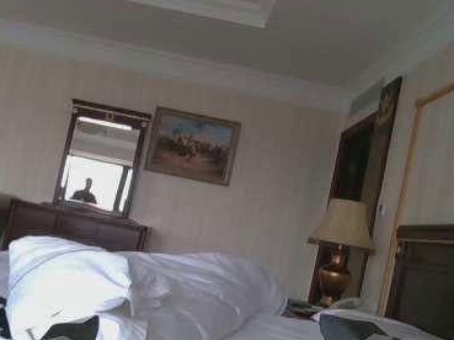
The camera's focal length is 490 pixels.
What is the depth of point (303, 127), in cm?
453.1
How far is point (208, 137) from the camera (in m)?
4.52
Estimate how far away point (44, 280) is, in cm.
98.3
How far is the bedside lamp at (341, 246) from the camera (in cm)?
318.8
